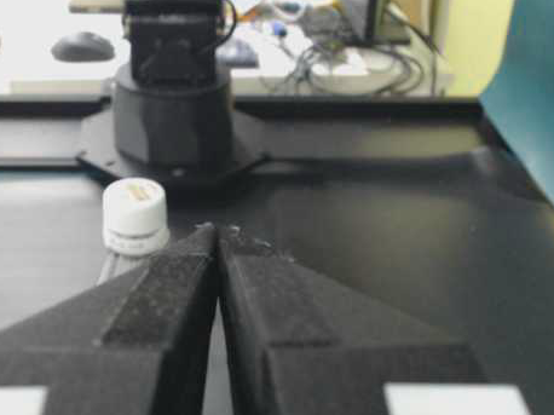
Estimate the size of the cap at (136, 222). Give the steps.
Real size ≈ 4.2 cm
Edges: (136, 177), (136, 258)
Size in the image = 258 − 177 = 81 px
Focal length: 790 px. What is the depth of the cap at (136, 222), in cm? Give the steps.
Depth = focal length × real size ÷ size in the image = 790 × 4.2 ÷ 81 = 41.0 cm
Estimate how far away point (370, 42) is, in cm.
120.4
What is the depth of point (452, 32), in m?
2.464
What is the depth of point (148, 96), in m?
0.759
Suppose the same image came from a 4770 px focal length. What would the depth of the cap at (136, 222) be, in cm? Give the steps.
Depth = focal length × real size ÷ size in the image = 4770 × 4.2 ÷ 81 = 247.3 cm
